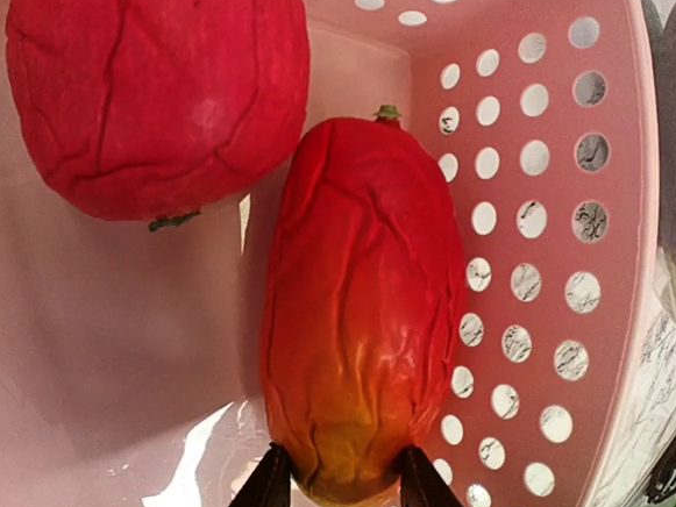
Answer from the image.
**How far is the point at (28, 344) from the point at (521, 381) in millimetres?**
130 mm.

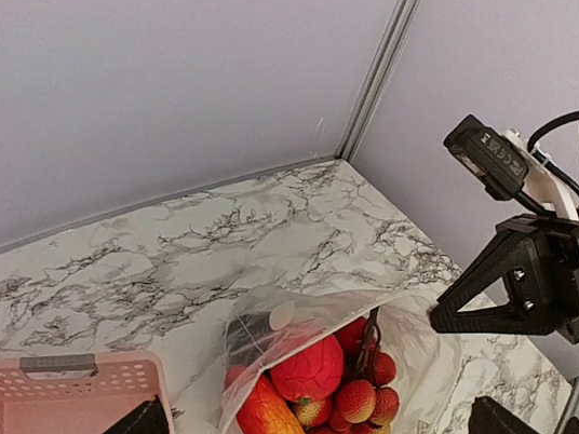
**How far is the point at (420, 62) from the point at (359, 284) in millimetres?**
455 mm.

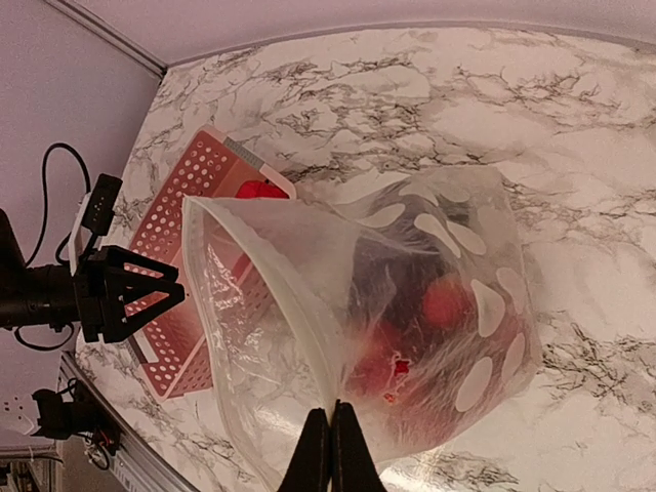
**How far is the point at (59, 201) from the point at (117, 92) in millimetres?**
286 mm.

